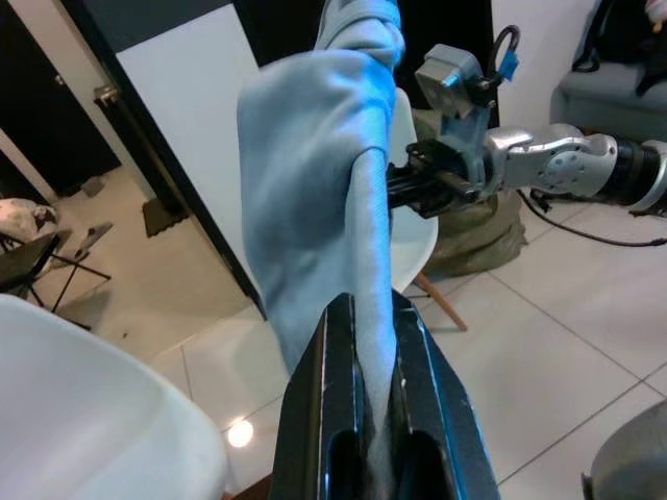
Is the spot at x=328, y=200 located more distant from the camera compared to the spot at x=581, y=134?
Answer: No
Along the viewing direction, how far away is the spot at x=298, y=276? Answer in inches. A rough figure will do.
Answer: 6 inches
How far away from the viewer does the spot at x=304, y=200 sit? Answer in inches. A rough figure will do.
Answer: 5 inches
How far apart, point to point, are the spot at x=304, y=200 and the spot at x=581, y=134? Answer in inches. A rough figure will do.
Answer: 15 inches
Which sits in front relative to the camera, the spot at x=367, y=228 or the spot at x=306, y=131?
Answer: The spot at x=367, y=228
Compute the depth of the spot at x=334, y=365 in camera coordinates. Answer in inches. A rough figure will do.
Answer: 3 inches
